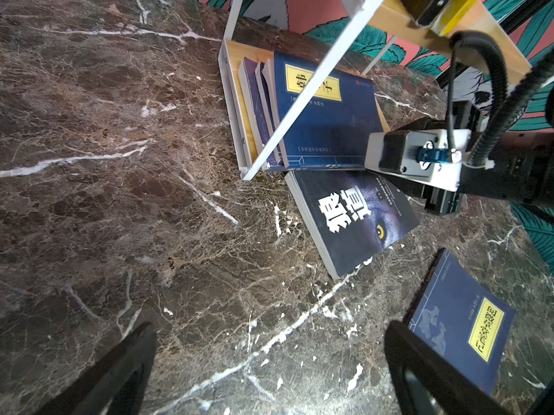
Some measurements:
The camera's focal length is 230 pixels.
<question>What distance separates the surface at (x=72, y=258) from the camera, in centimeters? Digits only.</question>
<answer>19.7</answer>
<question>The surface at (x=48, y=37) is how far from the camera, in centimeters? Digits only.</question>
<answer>25.6</answer>
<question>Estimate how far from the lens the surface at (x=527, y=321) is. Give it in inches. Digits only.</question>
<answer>18.1</answer>
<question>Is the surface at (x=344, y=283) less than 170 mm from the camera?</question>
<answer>Nope.</answer>
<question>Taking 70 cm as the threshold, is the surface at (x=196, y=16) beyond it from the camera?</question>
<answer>Nope.</answer>
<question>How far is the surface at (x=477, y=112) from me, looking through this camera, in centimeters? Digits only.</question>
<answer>24.5</answer>
